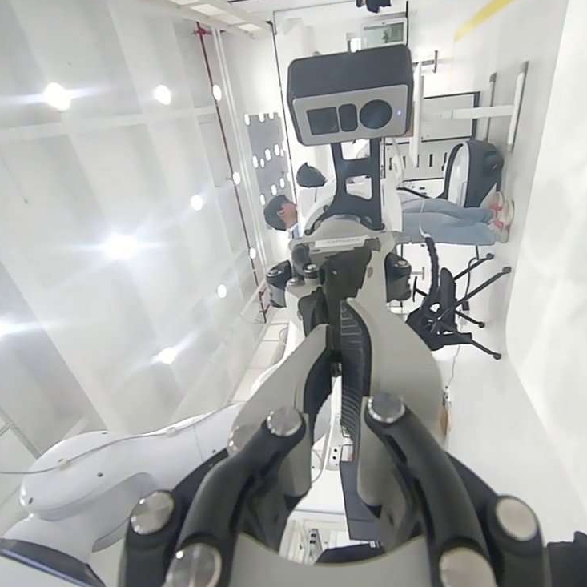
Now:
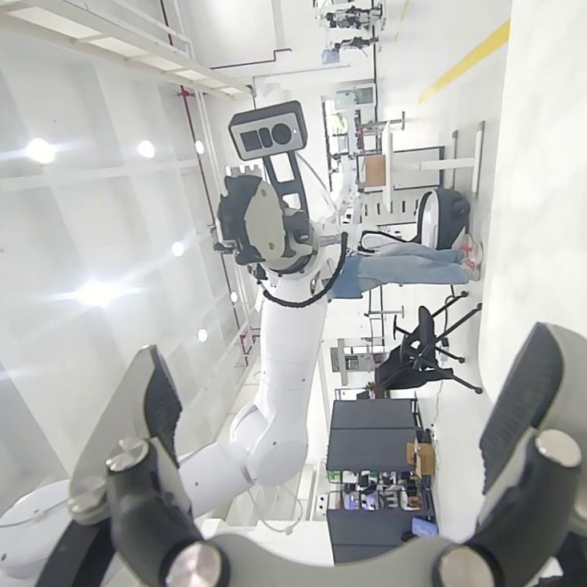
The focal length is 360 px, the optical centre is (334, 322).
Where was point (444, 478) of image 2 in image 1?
[456, 438]
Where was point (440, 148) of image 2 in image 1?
[475, 94]
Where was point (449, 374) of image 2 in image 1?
[468, 338]
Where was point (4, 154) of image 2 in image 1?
[21, 99]
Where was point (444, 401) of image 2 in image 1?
[460, 364]
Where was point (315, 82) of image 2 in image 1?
[340, 16]
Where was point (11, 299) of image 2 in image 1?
[38, 251]
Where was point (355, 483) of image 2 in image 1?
hidden
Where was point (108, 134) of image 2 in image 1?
[123, 77]
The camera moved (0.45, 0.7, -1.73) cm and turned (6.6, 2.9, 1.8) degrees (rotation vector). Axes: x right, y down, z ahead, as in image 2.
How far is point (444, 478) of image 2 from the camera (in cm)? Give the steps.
Same point in image 1: (456, 438)
Lens distortion: small
Without the rotation = (456, 438) rotated by (-6.6, -2.9, -1.8) degrees = (445, 480)
Disparity in y = 480 − 478 = 2 px, too small to triangulate
Depth by eye ≈ 375.6 cm
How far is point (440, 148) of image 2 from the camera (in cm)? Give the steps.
Same point in image 1: (475, 94)
Lens distortion: small
Without the rotation = (475, 94) rotated by (-6.6, -2.9, -1.8) degrees = (440, 148)
Disparity in x = 440 − 440 = 0 px, too small to triangulate
Depth by eye ≈ 334.1 cm
